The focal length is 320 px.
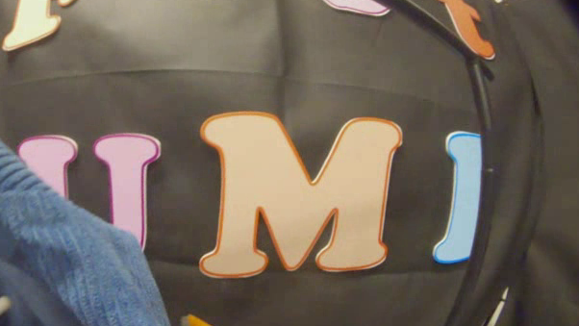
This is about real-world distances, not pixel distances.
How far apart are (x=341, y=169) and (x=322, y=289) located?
241 millimetres

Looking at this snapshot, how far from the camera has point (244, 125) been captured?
1.566 ft

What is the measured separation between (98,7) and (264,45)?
36.2 cm

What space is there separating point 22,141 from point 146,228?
0.325 metres

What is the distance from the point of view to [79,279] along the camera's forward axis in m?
0.072

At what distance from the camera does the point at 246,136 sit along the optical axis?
477 mm

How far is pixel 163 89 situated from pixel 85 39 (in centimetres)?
22.6

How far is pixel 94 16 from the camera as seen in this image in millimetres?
477

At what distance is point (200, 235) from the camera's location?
1.546 feet

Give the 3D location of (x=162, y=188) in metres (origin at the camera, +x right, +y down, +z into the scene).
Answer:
(-0.205, 0.045, 0.463)

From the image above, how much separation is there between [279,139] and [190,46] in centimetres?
25.0

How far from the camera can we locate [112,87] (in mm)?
464

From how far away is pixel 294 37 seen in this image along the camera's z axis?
555 mm

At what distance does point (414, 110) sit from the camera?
58.4 cm

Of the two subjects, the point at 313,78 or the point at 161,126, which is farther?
the point at 313,78

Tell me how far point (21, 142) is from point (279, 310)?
618mm

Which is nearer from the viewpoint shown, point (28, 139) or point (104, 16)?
point (28, 139)

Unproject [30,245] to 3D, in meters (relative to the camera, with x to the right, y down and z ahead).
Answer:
(-0.080, 0.030, 0.068)

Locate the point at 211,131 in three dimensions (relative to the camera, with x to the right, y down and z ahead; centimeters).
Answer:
(-12.0, -5.7, 46.7)

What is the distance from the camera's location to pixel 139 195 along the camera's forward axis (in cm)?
45.5
